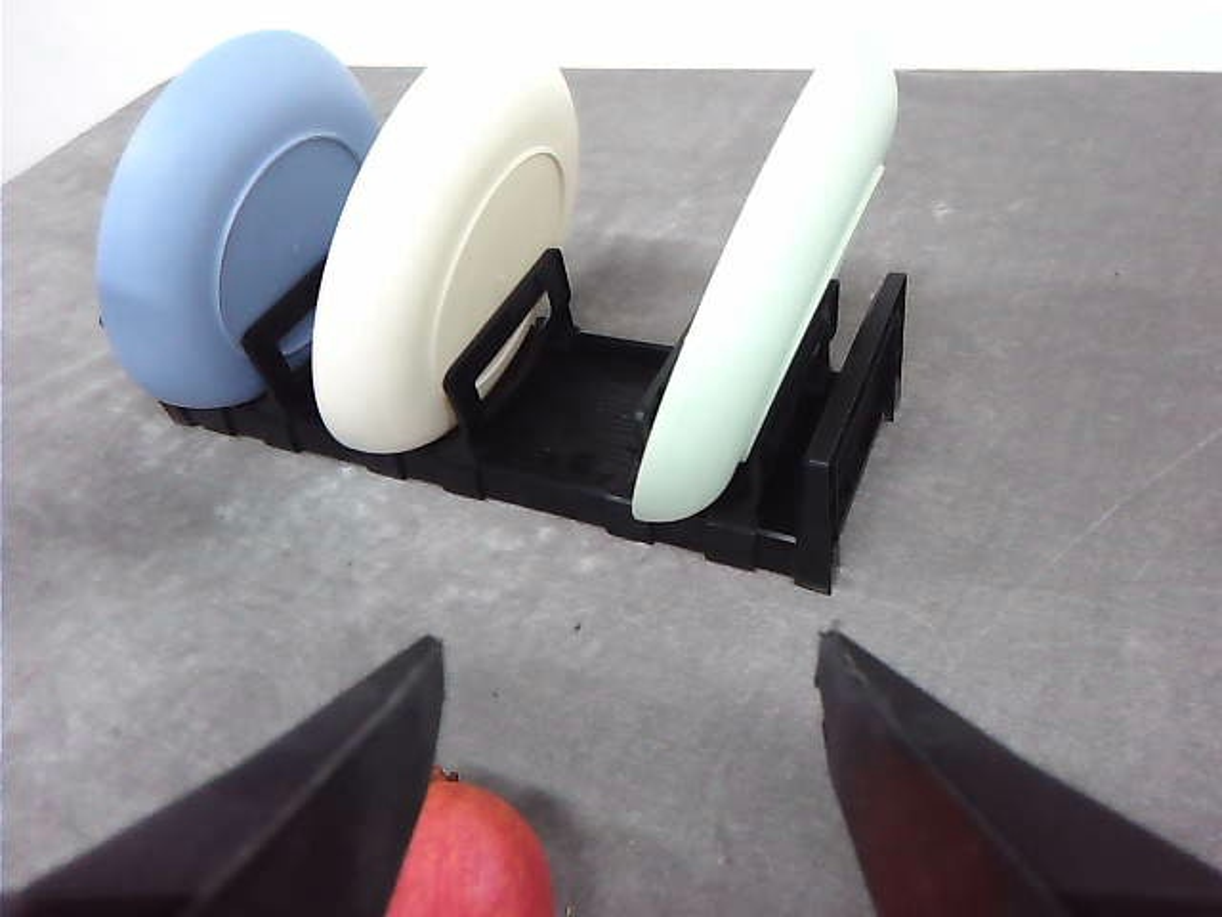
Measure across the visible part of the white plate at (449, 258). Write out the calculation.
Physical size: about 17.3 cm
Edge pixels: (343, 442), (534, 61)
Apparent size = sqrt((534 - 343)^2 + (442 - 61)^2) = 426 px
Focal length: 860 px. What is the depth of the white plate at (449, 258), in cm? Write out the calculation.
Depth = focal length * physical size / apparent size = 860 * 17.3 / 426 = 34.9 cm
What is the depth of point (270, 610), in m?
0.402
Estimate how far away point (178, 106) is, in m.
0.354
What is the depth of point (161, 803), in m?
0.343
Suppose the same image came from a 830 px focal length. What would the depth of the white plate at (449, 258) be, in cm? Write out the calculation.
Depth = focal length * physical size / apparent size = 830 * 17.3 / 426 = 33.7 cm
